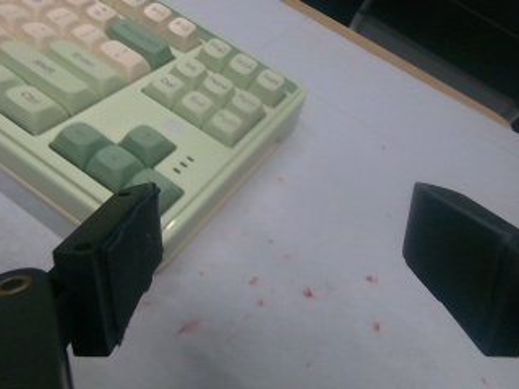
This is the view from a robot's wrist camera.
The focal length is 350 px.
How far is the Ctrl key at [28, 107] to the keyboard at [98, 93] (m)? Around 0.033 m.
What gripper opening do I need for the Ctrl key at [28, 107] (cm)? Around 2.3 cm.
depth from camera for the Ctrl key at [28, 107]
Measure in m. Around 0.146 m.
